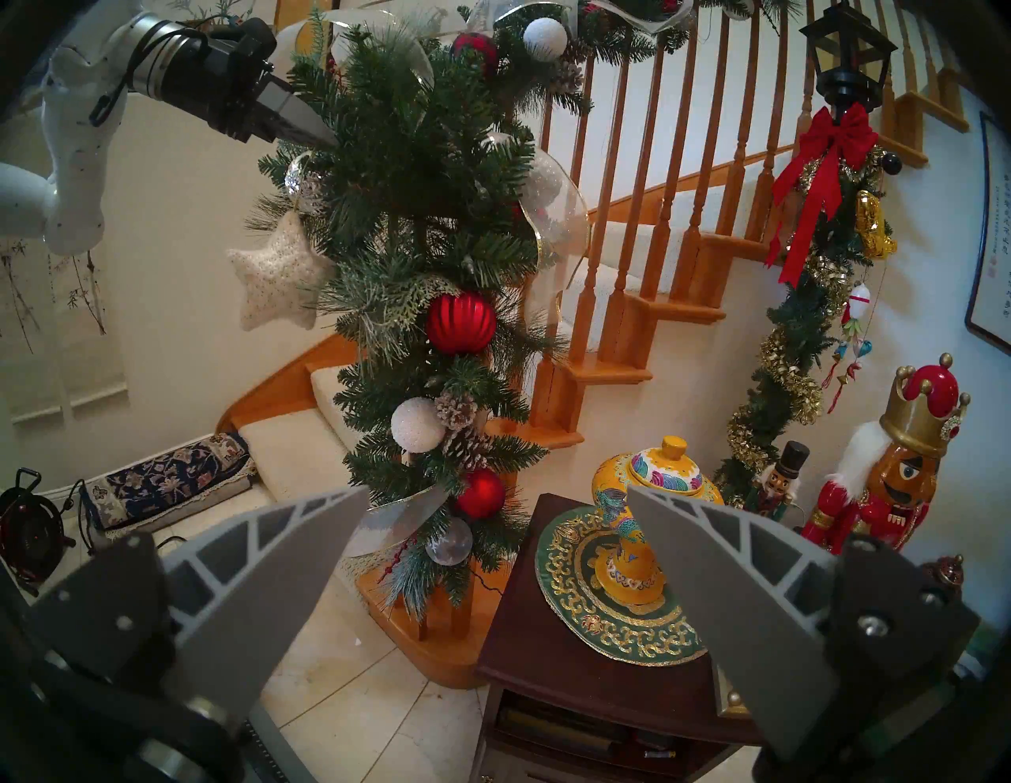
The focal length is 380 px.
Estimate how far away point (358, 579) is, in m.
1.003
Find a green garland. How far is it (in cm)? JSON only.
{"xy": [427, 229], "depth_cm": 41.6}
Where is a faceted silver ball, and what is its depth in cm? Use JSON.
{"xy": [302, 182], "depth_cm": 40.5}
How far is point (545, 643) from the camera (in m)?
0.398
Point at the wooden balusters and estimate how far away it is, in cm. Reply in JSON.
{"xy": [637, 158], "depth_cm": 89.4}
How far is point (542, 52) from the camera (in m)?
0.530
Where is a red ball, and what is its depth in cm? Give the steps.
Position in the image: (461, 323)
Edge pixels: (425, 323), (496, 322)
Span in pixels = sqrt((496 - 425)**2 + (323 - 322)**2) = 71 px
True span ~ 7.5 cm
Depth = focal length * true span / span in pixels = 380 * 7.5 / 71 = 40.1 cm
